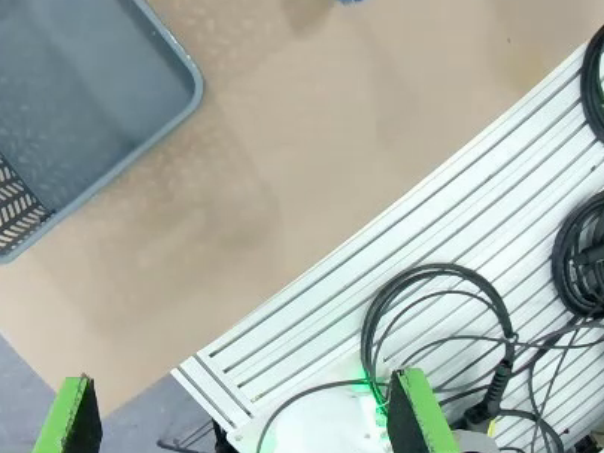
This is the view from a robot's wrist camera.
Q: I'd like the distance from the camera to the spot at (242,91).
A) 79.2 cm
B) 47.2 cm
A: B)
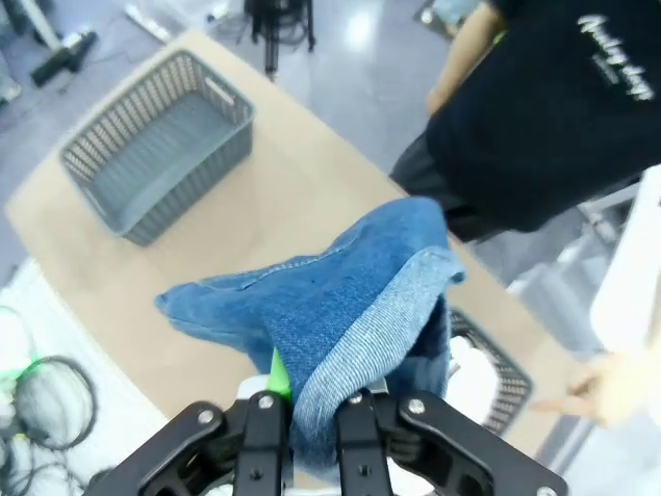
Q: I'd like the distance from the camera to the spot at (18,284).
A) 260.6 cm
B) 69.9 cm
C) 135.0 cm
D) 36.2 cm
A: B)
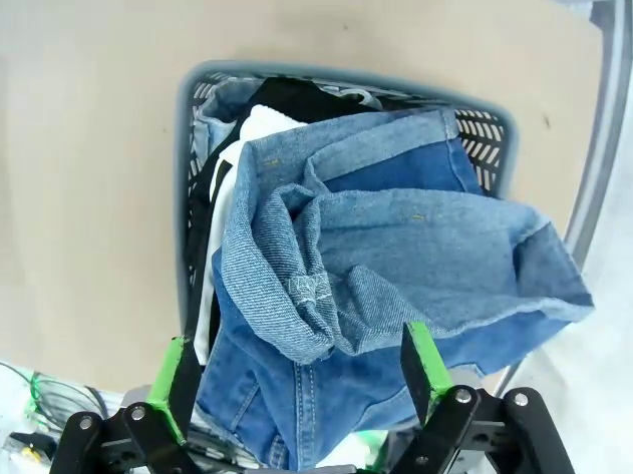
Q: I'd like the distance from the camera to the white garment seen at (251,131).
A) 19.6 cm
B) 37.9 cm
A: A)
